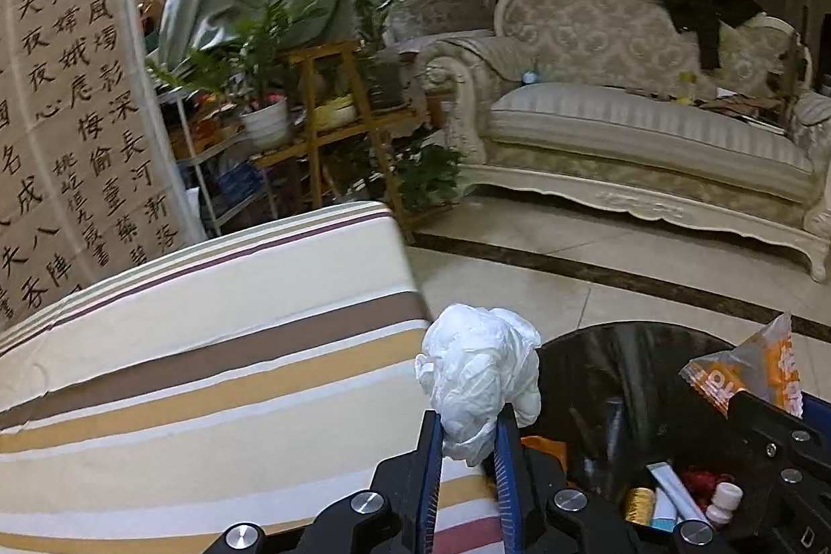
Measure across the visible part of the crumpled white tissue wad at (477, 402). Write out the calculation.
Actual span ≈ 4.8 cm
Edge pixels: (477, 467), (478, 307)
Span in the image = √((478 - 477)² + (467 - 307)²) = 160 px
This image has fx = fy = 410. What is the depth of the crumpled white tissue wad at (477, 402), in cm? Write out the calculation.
Distance = focal length × actual span / span in the image = 410 × 4.8 / 160 = 12.3 cm
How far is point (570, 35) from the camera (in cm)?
156.5
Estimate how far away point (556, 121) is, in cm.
129.4
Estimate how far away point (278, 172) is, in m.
1.357
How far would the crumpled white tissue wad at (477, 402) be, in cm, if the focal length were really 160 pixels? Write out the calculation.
Distance = focal length × actual span / span in the image = 160 × 4.8 / 160 = 4.8 cm
